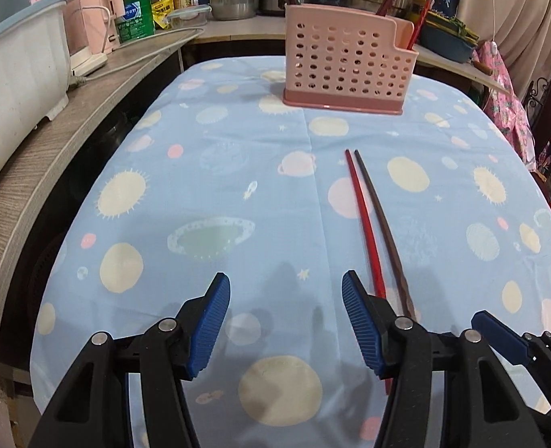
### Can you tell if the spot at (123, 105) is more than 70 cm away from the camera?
No.

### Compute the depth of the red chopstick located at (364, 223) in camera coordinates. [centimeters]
20 cm.

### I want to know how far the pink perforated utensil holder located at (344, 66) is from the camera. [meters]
0.26 m.

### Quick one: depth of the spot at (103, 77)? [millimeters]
299 mm.

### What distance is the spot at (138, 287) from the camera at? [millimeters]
175 mm.

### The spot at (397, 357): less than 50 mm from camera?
No.

